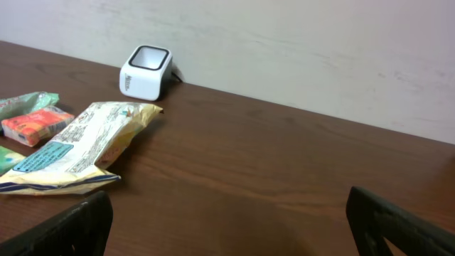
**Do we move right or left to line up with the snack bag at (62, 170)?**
Left, I think.

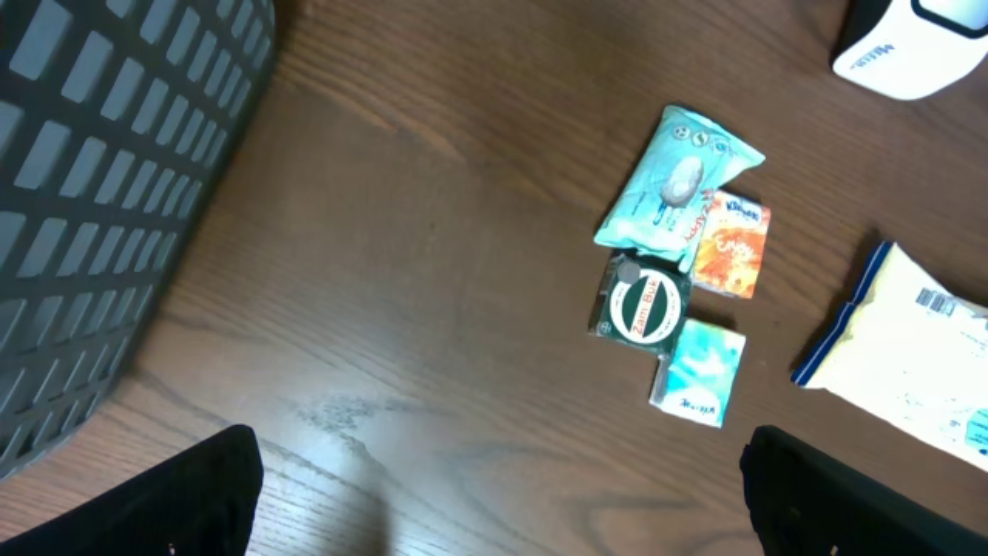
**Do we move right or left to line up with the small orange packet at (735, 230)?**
Right, I think.

